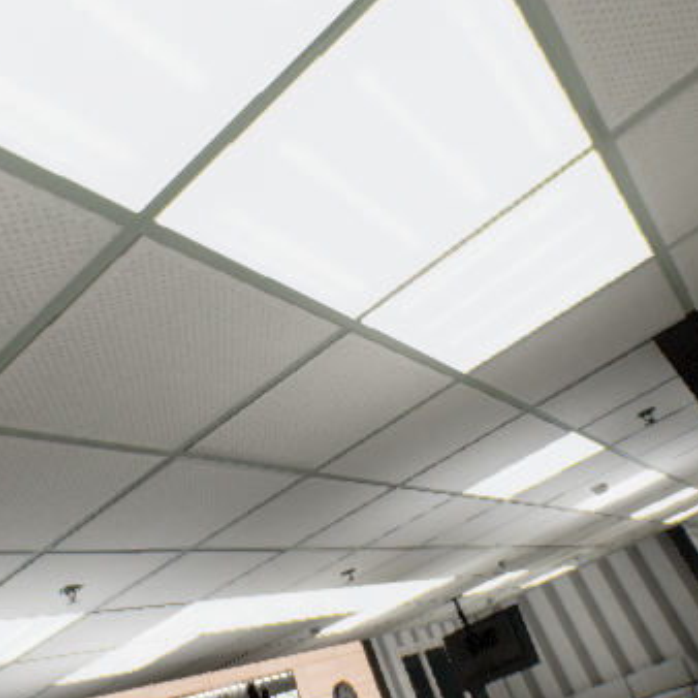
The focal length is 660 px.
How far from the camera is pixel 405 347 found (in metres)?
2.81

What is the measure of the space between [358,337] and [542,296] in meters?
0.84

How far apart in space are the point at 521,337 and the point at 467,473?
191 centimetres

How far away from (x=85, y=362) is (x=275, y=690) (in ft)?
28.9

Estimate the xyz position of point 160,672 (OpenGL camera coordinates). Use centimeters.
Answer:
(-215, -364, -724)

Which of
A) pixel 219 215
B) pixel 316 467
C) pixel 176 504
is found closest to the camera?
pixel 219 215

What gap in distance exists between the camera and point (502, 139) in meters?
1.91

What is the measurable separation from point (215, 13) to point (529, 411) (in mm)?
3365

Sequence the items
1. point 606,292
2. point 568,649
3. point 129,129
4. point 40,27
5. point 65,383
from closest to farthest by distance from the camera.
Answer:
point 40,27 → point 129,129 → point 65,383 → point 606,292 → point 568,649

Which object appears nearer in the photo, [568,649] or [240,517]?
[240,517]

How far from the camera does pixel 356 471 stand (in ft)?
12.7

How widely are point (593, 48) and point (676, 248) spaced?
4.79ft

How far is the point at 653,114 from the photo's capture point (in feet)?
6.86

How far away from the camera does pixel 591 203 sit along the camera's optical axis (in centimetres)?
238

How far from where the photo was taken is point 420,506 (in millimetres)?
5139

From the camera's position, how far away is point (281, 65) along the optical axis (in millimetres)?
1424

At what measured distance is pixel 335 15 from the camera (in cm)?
138

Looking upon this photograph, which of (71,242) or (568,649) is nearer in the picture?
(71,242)

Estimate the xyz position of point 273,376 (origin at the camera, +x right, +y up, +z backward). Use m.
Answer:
(-0.30, -0.11, -2.55)

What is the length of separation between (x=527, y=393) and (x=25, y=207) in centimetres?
299

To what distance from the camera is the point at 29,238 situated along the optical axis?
60.5 inches

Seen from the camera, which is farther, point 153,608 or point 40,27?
point 153,608

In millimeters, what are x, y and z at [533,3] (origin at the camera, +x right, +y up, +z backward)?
(419, 797, -1576)
